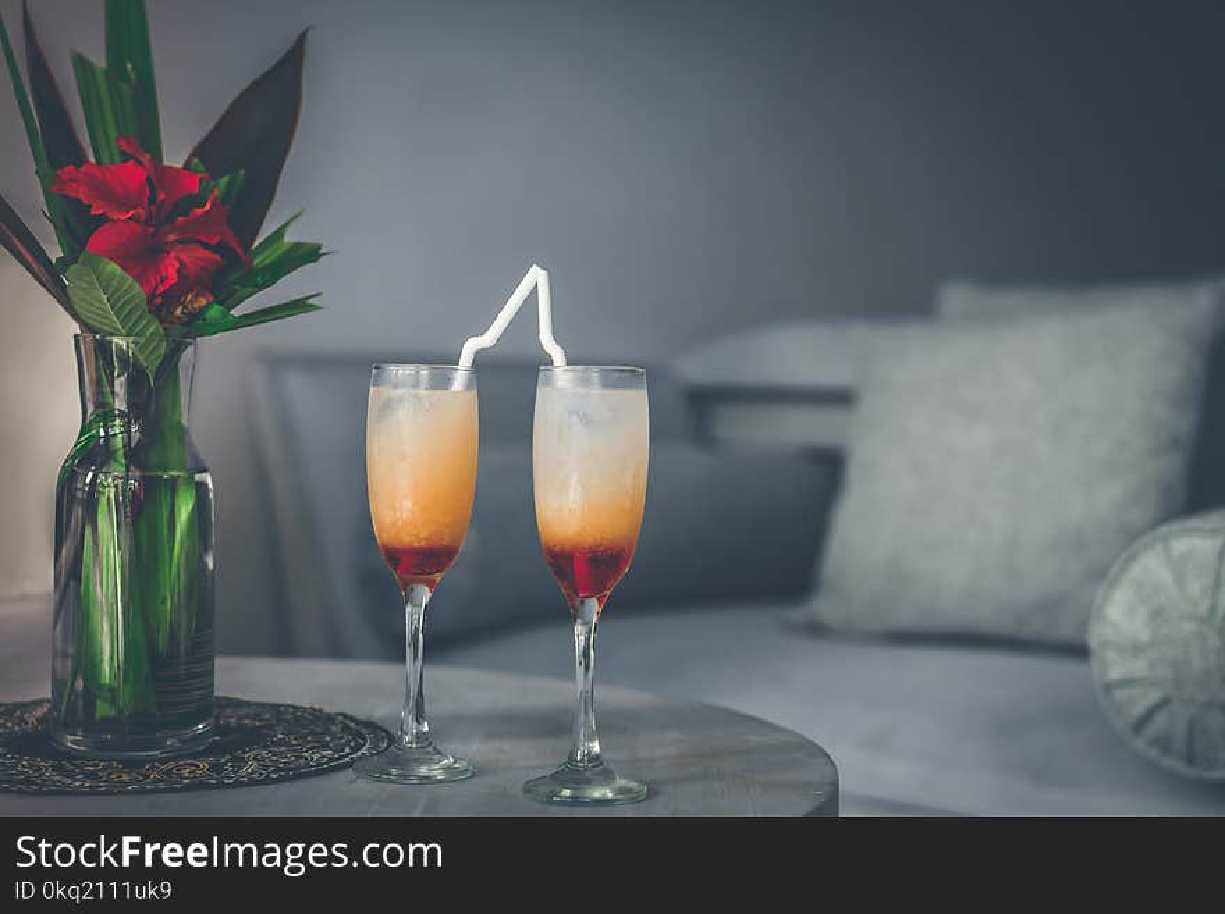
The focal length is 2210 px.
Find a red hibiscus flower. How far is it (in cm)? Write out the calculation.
Position in the image: (155, 227)
Edges: (92, 163), (212, 299)
Size in the image = sqrt((212 - 92)**2 + (299 - 163)**2) = 181 px
Physical size ~ 8.9 cm
Depth = focal length * physical size / size in the image = 2210 * 8.9 / 181 = 108.7 cm
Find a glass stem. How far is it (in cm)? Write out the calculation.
Position in the image: (585, 685)
Edges: (585, 767), (588, 597)
Size in the image = sqrt((588 - 585)**2 + (767 - 597)**2) = 170 px
Physical size ~ 8.3 cm
Depth = focal length * physical size / size in the image = 2210 * 8.3 / 170 = 107.9 cm
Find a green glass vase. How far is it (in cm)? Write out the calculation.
Position in the image: (131, 561)
Edges: (131, 757), (135, 340)
Size in the image = sqrt((135 - 131)**2 + (757 - 340)**2) = 417 px
Physical size ~ 20.9 cm
Depth = focal length * physical size / size in the image = 2210 * 20.9 / 417 = 110.8 cm
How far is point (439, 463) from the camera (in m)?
1.119
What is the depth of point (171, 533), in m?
1.106
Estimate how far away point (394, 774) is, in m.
1.082
